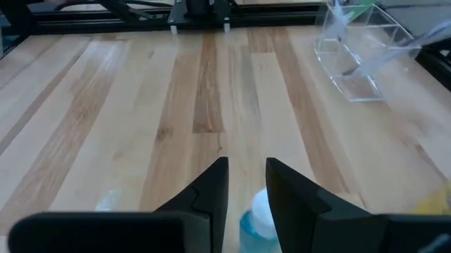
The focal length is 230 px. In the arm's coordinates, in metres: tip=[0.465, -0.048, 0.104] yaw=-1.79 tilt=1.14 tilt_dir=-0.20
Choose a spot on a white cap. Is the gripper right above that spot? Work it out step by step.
White cap: at (262, 221)
Where the gripper would land: (244, 212)
Offset right in the picture ≈ 0.008 m
Offset up in the picture ≈ -0.015 m
Picture right, in the arm's axes = (cos(yaw), sin(yaw)) = (cos(-1.79), sin(-1.79)) = (-0.217, -0.976)
Picture up, in the arm's axes = (-sin(yaw), cos(yaw)) = (0.976, -0.217)
Move = offset right · picture right + offset up · picture up = 0.008 · (-0.217, -0.976) + (-0.015) · (0.976, -0.217) = (-0.016, -0.005) m
Goal = tip + move = (0.465, -0.048) + (-0.016, -0.005) = (0.449, -0.053) m
Distance to move = √((-0.016)² + (-0.005)²) = 0.017 m
Lined up (within 0.02 m)? 0.017 < 0.02, so yes
